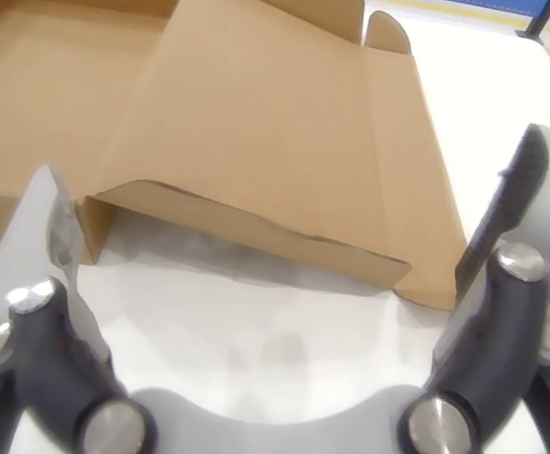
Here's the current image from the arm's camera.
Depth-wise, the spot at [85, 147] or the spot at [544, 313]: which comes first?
the spot at [544, 313]
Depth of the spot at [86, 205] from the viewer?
approximately 0.245 m
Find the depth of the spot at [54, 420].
approximately 0.069 m
